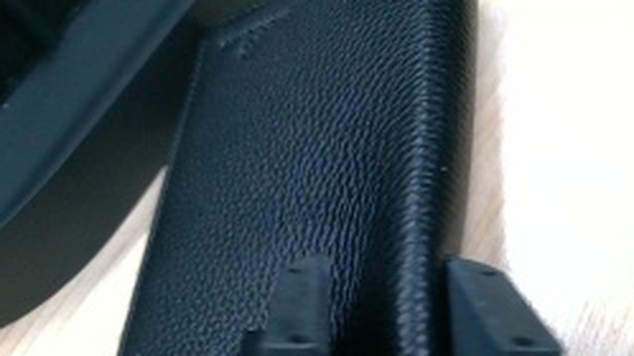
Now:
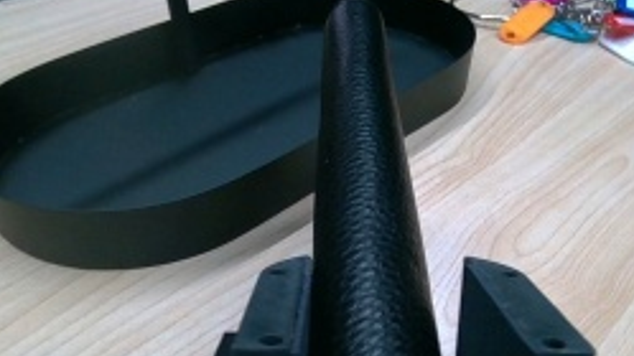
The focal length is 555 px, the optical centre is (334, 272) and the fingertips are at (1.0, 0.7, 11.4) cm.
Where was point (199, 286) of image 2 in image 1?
[87, 309]
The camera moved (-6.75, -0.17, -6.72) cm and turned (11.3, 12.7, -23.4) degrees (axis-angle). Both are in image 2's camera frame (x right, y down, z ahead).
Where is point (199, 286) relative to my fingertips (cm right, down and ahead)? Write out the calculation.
In image 1: (87, 309)
Lens distortion: small
With the camera's turn undone = (87, 309) rotated by (-11.3, -12.7, 23.4) degrees = (-99, 285)
Parallax in x = -99 - 199 = -298 px
Pixels from centre = -99 - 334 = -433 px
Depth = (focal length * move right - pixels from centre * move ahead) / parallax = (555 * (-6.75) - (-433) * (-6.72)) / (-298) = (-3746.25 - 2909.76) / (-298) = -6656.01 / (-298) = 22.3 cm
Right of the camera = (x - centre x) * depth / focal length = (199 - 334) * 22.3 / 555 = -5.4 cm
Down from the camera = (y - centre y) * depth / focal length = (286 - 272) * 22.3 / 555 = 0.6 cm
Offset = (right, down, depth) - fingertips = (-5.4, 0.6, 22.3) - (1.0, 0.7, 11.4) = (-6.4, -0.1, 10.9) cm
Would closing now pinch that exact spot? no
